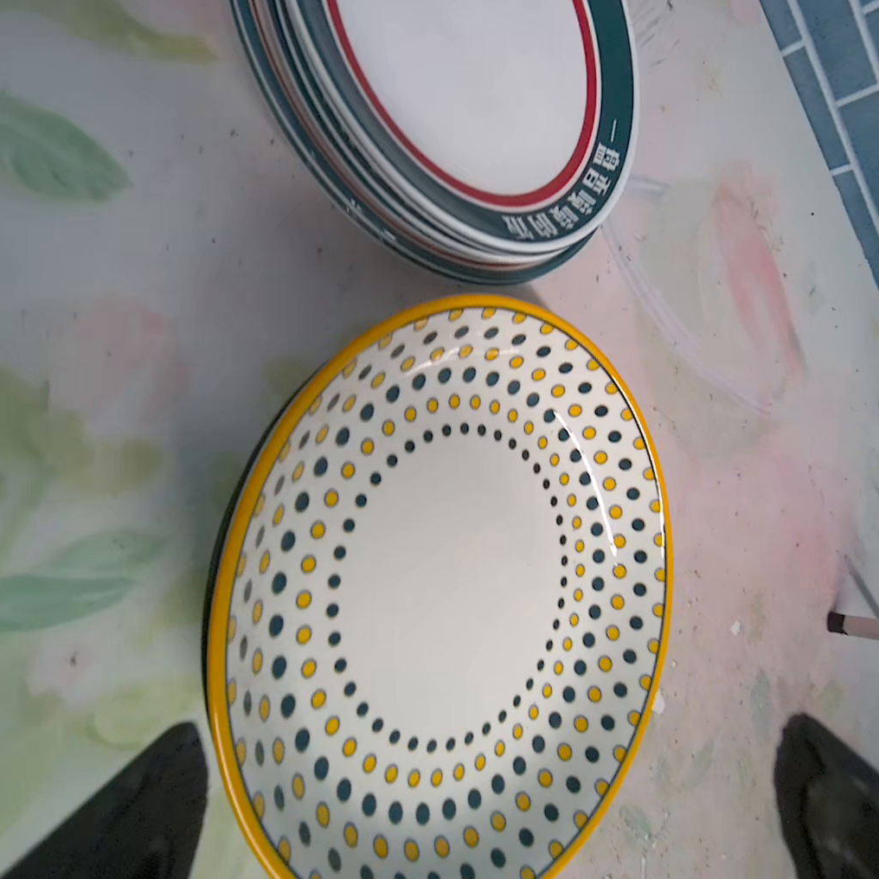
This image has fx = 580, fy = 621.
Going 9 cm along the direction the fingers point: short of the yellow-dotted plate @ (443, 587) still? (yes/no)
Yes.

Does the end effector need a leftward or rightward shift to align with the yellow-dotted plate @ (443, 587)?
left

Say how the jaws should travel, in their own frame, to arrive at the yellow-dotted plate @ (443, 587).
2.1 cm to the left, then 9.7 cm down, then 13.0 cm forward.

